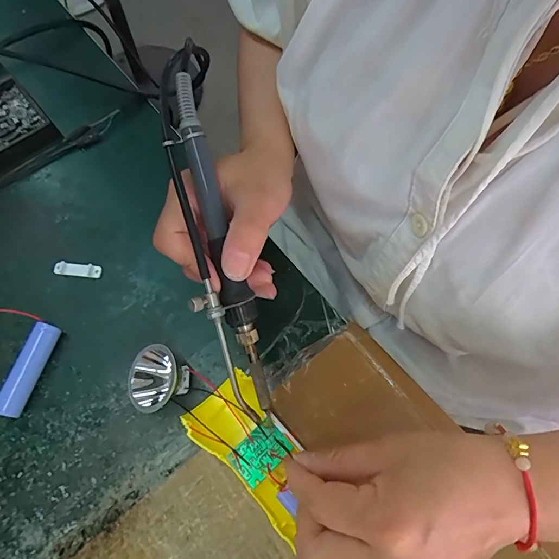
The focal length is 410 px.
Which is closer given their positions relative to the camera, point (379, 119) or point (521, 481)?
point (521, 481)

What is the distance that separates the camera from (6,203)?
1.109 ft

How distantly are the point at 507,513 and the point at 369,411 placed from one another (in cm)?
10.9

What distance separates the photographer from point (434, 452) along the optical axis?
19.5 centimetres

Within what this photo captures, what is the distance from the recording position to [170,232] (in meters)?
0.229

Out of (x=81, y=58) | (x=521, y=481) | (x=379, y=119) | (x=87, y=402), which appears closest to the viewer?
(x=521, y=481)

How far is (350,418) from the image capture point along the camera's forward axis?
0.283 meters

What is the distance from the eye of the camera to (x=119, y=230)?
1.109ft

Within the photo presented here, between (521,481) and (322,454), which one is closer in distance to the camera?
(521,481)

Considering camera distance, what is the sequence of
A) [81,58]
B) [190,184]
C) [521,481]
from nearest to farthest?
[521,481] < [190,184] < [81,58]

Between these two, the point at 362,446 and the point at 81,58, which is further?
the point at 81,58

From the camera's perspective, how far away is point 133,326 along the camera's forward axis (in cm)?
31.0

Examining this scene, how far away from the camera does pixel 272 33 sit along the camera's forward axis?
30.8cm

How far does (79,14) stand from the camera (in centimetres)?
115.7

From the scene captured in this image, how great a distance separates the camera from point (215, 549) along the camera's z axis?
25.1 centimetres

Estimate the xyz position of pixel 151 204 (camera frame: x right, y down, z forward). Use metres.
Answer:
(-0.110, -0.064, 0.348)

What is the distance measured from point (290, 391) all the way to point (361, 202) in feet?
0.462

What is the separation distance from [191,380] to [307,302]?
105 mm

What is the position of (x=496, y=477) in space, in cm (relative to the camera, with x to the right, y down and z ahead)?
(9.9, 9.1, 18.6)

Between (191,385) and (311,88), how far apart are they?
0.214 m

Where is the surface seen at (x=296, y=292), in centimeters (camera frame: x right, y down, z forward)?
(1.4, 1.1, 32.2)

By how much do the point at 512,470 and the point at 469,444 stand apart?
20 millimetres

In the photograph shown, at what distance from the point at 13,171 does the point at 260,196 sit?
0.245 metres
